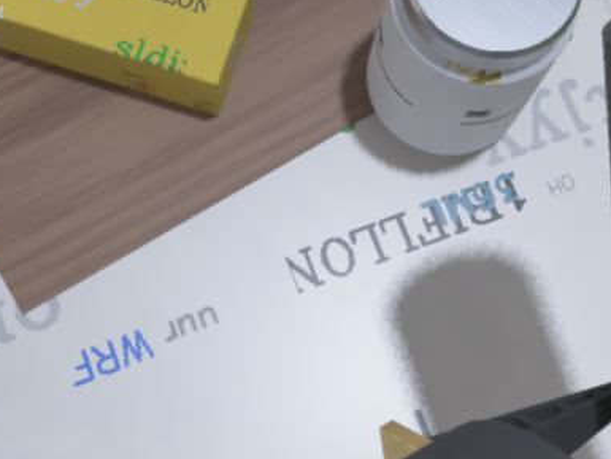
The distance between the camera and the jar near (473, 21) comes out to 42cm.
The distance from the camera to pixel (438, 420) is 50cm.
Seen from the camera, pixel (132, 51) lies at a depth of 49cm.
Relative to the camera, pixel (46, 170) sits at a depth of 51cm.
